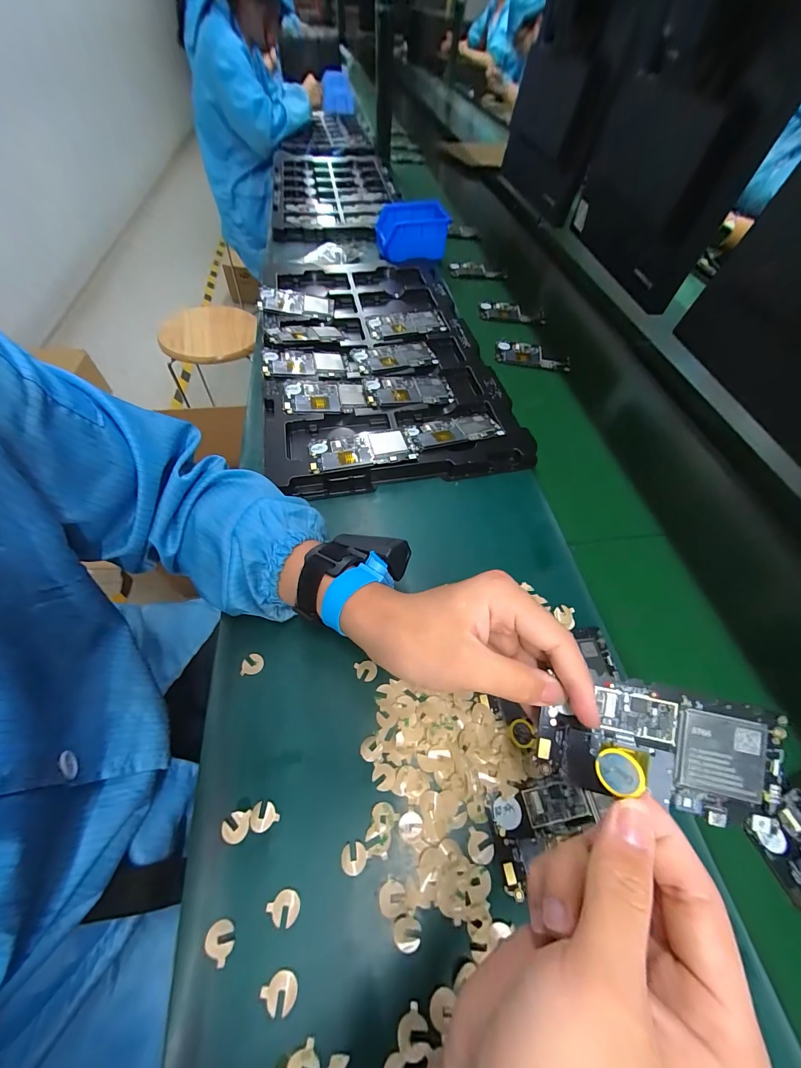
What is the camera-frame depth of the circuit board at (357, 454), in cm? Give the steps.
Edges: (310, 461), (416, 447)
Actual size across the view ≈ 12.8 cm
Apparent size = √((416 − 310)² + (461 − 447)²) = 107 px
Focal length ≈ 360 px
Depth = focal length × actual size / apparent size = 360 × 12.8 / 107 = 43.1 cm
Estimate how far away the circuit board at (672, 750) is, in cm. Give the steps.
Edges: (538, 725), (782, 777)
Actual size across the view ≈ 14.3 cm
Apparent size = √((782 − 538)² + (777 − 725)²) = 249 px
Depth = focal length × actual size / apparent size = 360 × 14.3 / 249 = 20.7 cm
